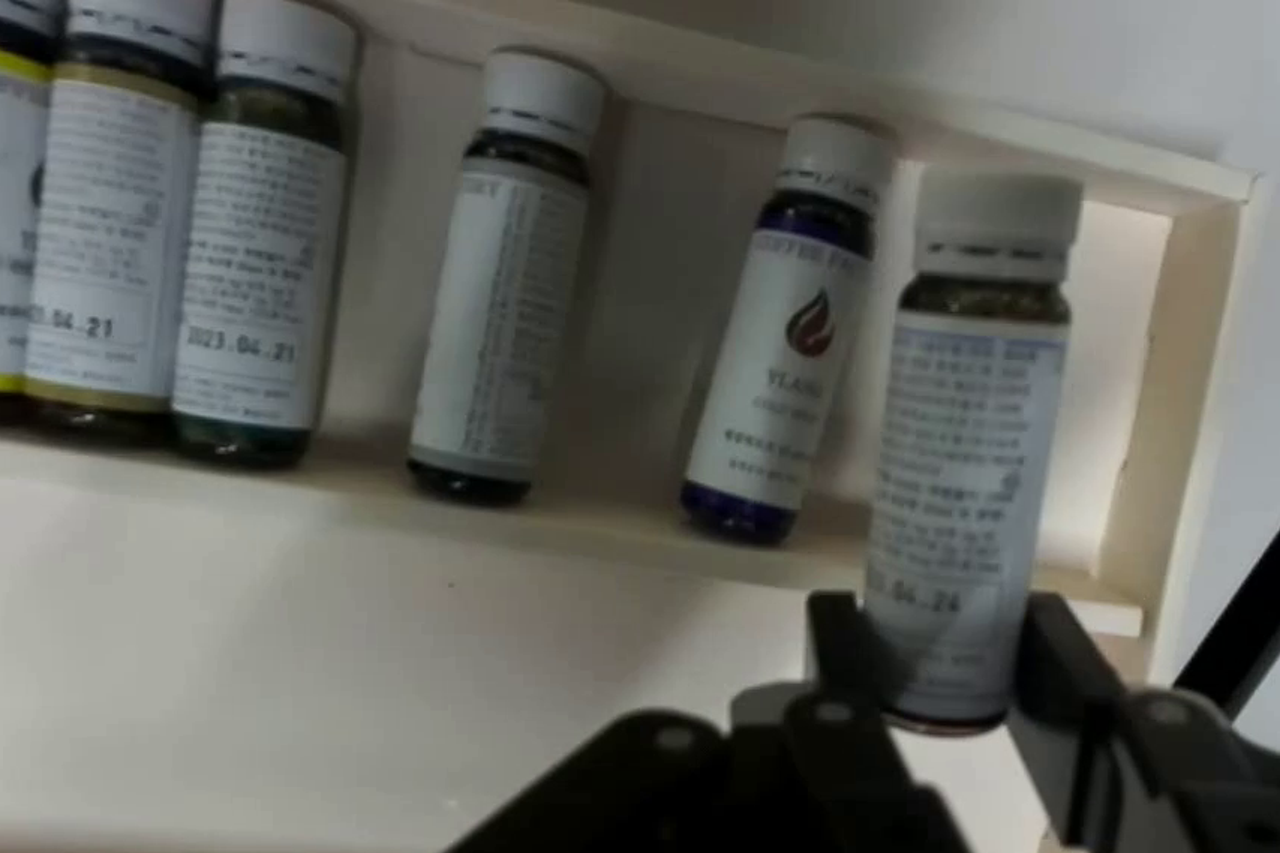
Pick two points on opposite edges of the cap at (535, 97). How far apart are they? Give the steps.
Real size: about 2.0 cm
Edges: (485, 83), (599, 115)
Apparent size = sqrt((599 - 485)^2 + (115 - 83)^2) = 118 px
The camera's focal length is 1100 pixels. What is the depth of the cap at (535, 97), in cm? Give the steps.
Depth = focal length * real size / apparent size = 1100 * 2.0 / 118 = 18.6 cm
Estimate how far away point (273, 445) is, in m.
0.194
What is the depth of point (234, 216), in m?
0.185
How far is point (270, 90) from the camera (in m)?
0.185
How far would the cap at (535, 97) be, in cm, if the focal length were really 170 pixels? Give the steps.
Depth = focal length * real size / apparent size = 170 * 2.0 / 118 = 2.9 cm
